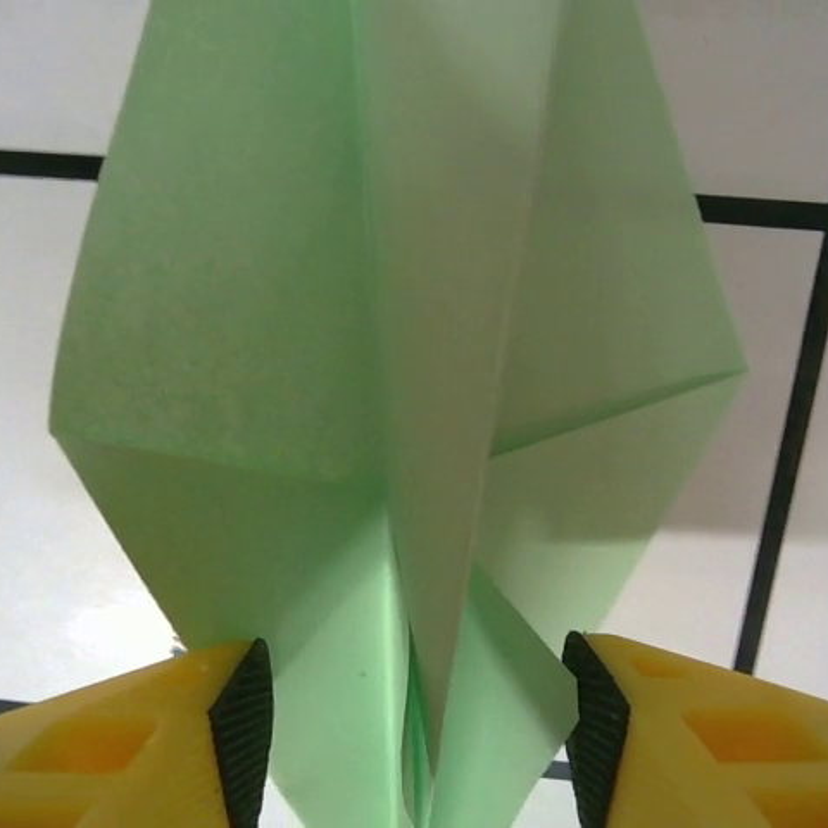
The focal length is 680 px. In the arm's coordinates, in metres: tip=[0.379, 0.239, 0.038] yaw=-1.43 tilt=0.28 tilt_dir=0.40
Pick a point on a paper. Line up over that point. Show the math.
Paper: pixel (326, 380)
Where the gripper would land: (425, 591)
Offset right in the image ≈ -0.015 m
Offset up in the image ≈ 0.038 m
Image right, in the arm's axes = (cos(yaw), sin(yaw)) = (cos(-1.43), sin(-1.43)) = (0.140, -0.990)
Image up, in the arm's axes = (-sin(yaw), cos(yaw)) = (0.990, 0.140)
Move = offset right × image right + offset up × image up = -0.015 × (0.140, -0.990) + 0.038 × (0.990, 0.140) = (0.036, 0.020) m
New position = tip + move = (0.379, 0.239) + (0.036, 0.020) = (0.415, 0.259) m
Length of the move = √(0.036² + 0.020²) = 0.041 m
Lined up already (within 0.02 m)? 0.041 ≥ 0.02, so no
